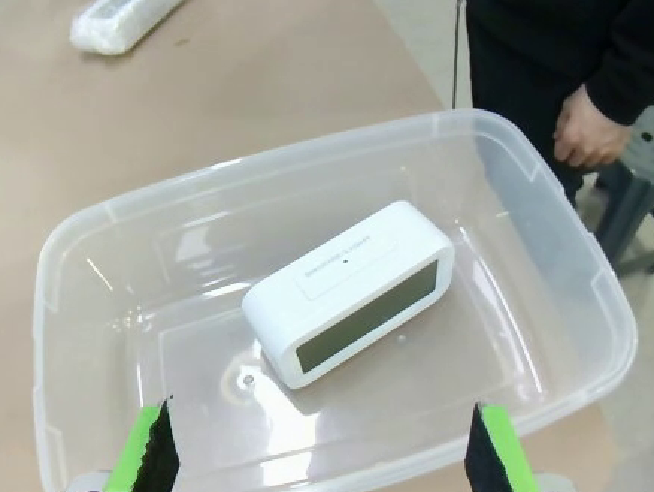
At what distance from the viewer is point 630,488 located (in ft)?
3.46

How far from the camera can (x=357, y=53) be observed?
0.57 metres

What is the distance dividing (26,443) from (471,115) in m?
0.40

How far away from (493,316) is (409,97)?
0.800 feet

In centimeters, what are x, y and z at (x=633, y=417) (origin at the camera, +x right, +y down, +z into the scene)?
(76.5, 41.3, 114.7)

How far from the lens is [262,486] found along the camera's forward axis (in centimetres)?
32.4

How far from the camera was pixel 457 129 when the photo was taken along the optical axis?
357 millimetres

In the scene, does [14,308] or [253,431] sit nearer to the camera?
[253,431]

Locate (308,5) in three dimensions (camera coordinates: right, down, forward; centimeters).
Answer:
(-2.0, -30.1, 63.5)

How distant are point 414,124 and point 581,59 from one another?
1.131 ft

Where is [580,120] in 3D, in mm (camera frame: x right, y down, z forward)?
(299, -149, 583)

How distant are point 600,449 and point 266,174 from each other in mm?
291

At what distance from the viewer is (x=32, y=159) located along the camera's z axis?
52.4 cm

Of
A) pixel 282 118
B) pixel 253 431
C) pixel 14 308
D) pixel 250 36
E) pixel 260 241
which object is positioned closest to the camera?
pixel 253 431

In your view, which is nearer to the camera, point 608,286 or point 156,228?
point 608,286

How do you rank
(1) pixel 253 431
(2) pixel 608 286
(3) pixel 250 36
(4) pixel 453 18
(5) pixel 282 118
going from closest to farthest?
(2) pixel 608 286 < (1) pixel 253 431 < (5) pixel 282 118 < (3) pixel 250 36 < (4) pixel 453 18

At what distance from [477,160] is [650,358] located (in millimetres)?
1183

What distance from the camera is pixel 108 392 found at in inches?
13.91

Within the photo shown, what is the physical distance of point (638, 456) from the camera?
1.09 m

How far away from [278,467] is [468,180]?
0.789 feet

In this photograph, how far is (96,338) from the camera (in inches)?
14.11

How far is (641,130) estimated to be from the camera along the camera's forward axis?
1.15 meters

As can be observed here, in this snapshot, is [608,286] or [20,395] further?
[20,395]
